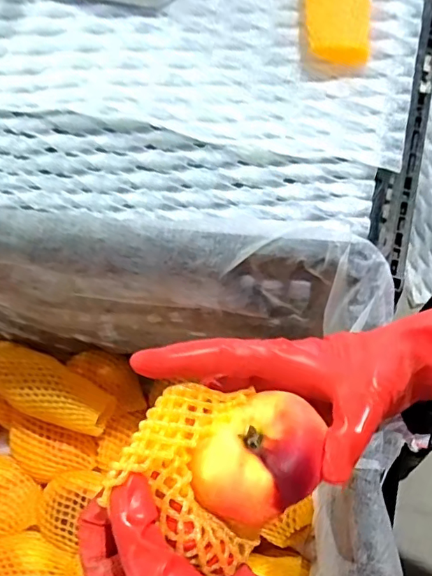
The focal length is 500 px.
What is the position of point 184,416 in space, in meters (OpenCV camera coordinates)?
(-0.015, 0.068, 0.256)

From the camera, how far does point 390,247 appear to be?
0.46 m

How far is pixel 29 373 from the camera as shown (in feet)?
1.77

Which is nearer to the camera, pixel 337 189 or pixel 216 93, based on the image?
pixel 337 189

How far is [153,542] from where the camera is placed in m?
0.21

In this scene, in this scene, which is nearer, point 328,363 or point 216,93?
point 328,363

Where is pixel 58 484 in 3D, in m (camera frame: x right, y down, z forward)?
(-0.165, 0.212, 0.528)

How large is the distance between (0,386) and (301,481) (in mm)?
403

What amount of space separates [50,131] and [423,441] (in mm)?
445

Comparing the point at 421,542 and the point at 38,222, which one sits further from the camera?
the point at 421,542

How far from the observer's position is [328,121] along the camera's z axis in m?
0.53

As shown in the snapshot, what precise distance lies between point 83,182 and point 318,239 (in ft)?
0.79

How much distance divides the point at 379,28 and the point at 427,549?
27.24 inches

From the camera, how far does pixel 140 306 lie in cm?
46.5

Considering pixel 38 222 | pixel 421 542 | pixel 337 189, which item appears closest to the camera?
pixel 38 222

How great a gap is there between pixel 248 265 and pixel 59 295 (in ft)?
0.54

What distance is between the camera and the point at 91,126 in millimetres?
563

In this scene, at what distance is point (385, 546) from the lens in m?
0.28

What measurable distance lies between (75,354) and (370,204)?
353 mm

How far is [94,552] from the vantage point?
9.35 inches

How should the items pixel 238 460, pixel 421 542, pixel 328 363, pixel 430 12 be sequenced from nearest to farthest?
pixel 238 460
pixel 328 363
pixel 430 12
pixel 421 542

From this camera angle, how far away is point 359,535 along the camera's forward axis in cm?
28.6

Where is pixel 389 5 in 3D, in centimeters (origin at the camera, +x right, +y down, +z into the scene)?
(18.3, -26.7, 59.5)
